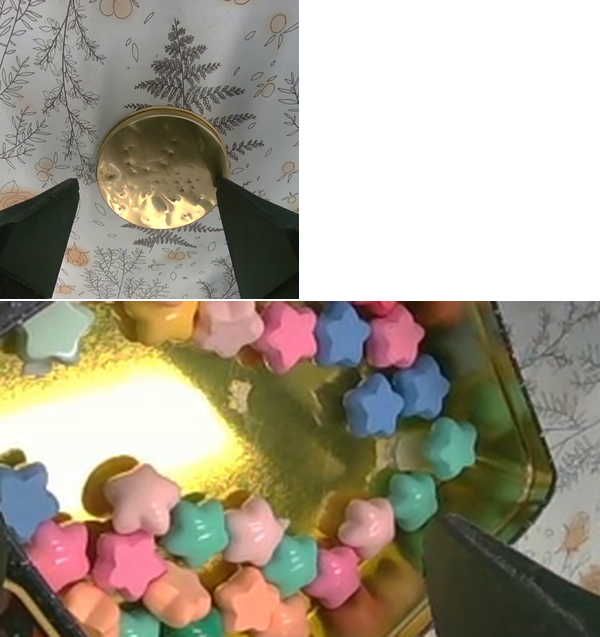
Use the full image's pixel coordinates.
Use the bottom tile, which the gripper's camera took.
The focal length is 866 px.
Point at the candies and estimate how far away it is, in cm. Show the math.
Location: (268, 322)
Endpoints: (285, 301), (285, 370)
Size in pixels = 370 - 301 = 69 px
Real size ~ 2.2 cm
Depth = focal length * real size / size in pixels = 866 * 2.2 / 69 = 27.6 cm
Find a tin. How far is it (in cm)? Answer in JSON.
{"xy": [521, 444], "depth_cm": 31.7}
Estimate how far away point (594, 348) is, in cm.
40.1
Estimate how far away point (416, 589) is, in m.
0.314
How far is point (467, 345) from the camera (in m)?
0.307
